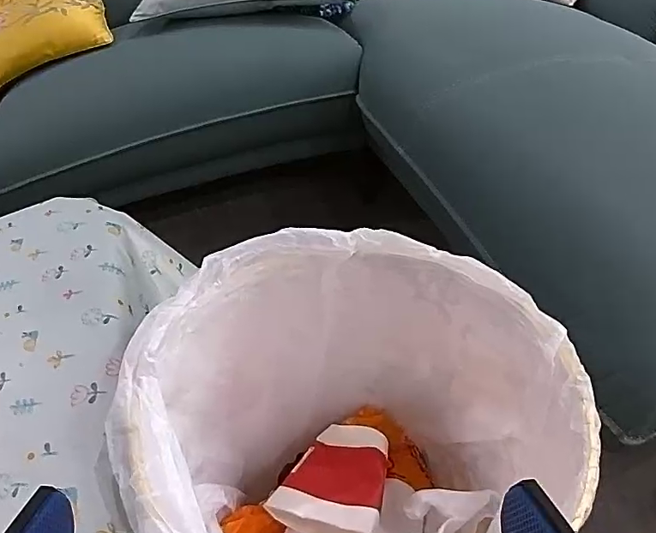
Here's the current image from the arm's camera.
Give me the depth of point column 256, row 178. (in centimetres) 126.2 centimetres
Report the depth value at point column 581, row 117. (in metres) 0.610 metres
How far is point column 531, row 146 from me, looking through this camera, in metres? 0.578 metres
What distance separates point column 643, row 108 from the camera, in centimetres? 63.5 centimetres
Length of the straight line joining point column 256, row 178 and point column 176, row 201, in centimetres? 19.9 centimetres
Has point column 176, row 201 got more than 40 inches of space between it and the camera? Yes
